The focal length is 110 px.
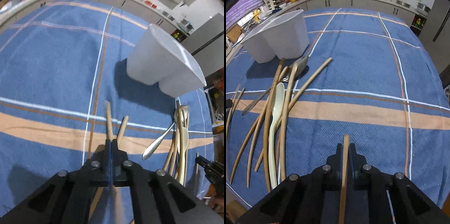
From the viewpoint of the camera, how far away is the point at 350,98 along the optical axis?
14.9cm

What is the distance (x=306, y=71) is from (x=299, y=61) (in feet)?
0.078

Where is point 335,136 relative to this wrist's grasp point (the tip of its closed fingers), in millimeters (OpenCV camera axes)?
(-12, -15, 5)

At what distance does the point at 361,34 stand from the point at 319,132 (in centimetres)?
25.3

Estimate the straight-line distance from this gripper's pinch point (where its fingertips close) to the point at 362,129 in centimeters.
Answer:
3.3

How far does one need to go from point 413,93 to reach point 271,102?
0.770 ft

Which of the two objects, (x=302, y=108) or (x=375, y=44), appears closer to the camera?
(x=302, y=108)

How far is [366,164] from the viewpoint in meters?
0.076

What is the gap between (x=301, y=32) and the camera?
153 millimetres

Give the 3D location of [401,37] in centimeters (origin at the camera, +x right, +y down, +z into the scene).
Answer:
(18.7, -23.3, 21.8)

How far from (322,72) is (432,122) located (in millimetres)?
208

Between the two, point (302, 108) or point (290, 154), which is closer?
point (290, 154)

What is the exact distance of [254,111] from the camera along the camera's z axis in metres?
0.153

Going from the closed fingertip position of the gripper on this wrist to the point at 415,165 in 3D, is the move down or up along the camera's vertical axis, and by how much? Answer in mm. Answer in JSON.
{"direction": "down", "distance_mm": 31}

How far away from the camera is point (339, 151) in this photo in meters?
0.098

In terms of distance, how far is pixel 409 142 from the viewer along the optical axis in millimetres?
120

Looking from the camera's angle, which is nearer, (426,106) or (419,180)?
(419,180)

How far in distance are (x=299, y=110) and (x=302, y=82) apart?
51mm

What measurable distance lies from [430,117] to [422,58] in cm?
17.1

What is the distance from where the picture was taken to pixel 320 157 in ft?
0.402

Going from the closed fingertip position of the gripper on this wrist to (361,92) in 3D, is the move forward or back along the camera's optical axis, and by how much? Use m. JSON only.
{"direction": "forward", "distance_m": 0.025}

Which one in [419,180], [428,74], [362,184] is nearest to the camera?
[362,184]

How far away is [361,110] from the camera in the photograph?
0.463 ft

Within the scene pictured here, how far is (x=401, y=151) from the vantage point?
117mm

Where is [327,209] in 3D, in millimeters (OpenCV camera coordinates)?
(-16, 127, 94)

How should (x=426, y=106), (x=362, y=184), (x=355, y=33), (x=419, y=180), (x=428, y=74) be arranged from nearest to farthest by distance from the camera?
(x=362, y=184) → (x=419, y=180) → (x=426, y=106) → (x=428, y=74) → (x=355, y=33)

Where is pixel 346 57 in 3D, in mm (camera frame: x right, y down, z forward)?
(14, -103, 180)
